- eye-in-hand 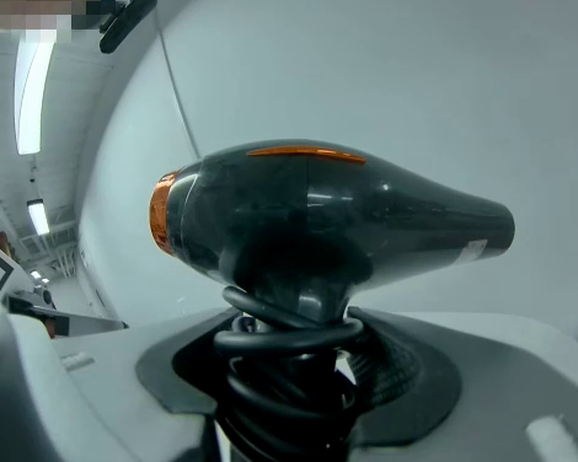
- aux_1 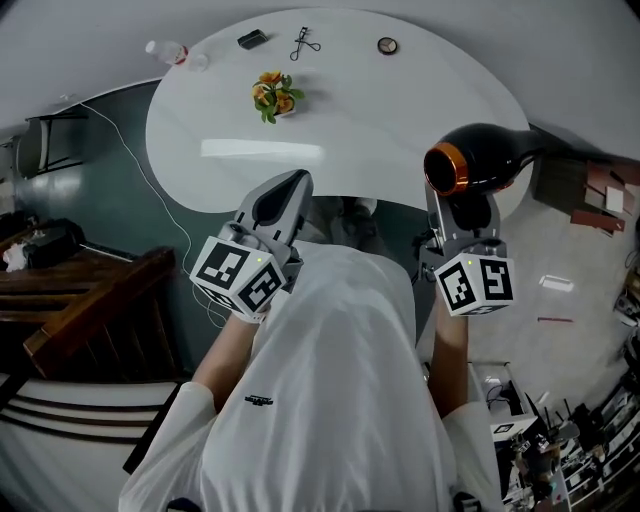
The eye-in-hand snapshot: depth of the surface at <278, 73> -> The estimated depth of the surface at <278, 73> from the camera is 40.8 cm.
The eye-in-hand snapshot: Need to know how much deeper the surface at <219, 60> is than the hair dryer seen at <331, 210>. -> The surface at <219, 60> is farther from the camera than the hair dryer seen at <331, 210> by 38.2 cm.
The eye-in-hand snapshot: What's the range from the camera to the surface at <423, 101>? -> Looking through the camera, the surface at <423, 101> is about 30.8 cm away.
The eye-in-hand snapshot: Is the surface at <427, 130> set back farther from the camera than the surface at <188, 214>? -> yes
